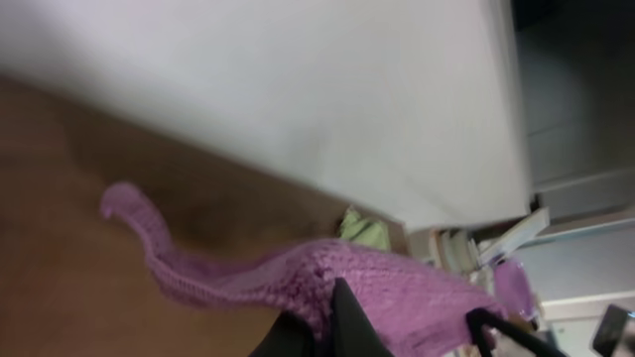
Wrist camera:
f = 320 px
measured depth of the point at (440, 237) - 53.0 inches
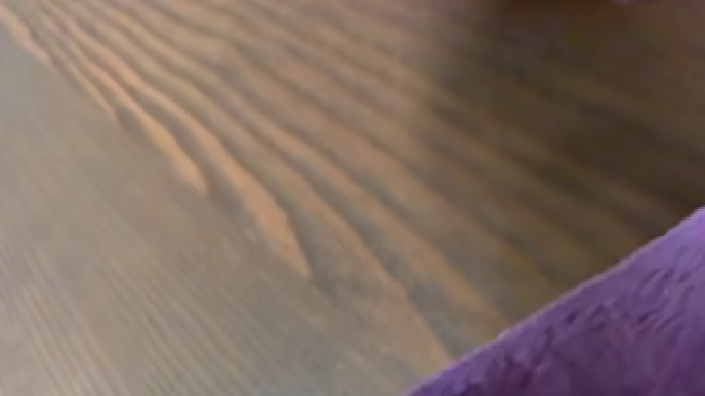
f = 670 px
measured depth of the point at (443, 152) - 7.9 inches
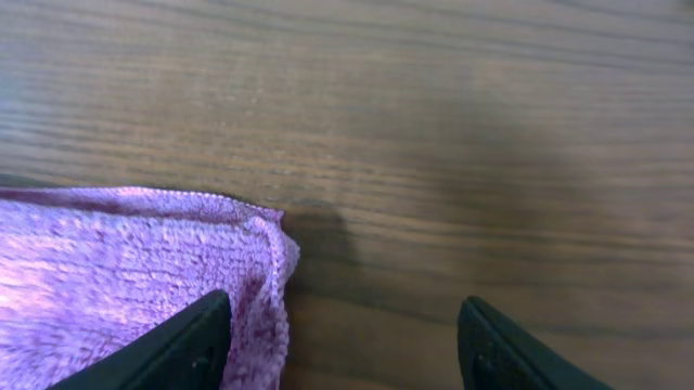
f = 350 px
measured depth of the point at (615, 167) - 6.4 inches
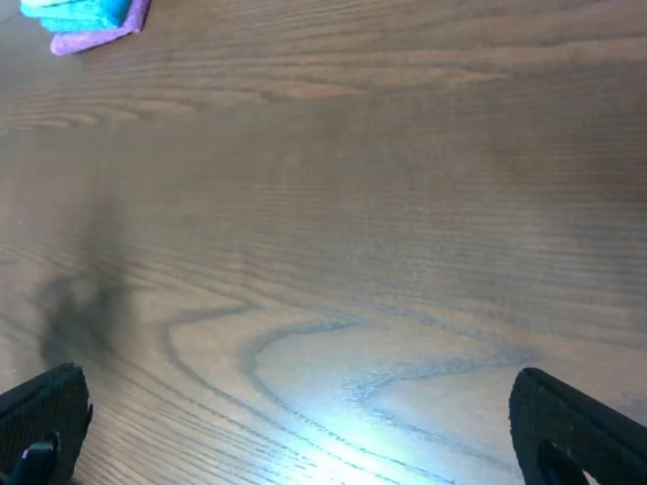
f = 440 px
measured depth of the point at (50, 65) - 23.3 inches
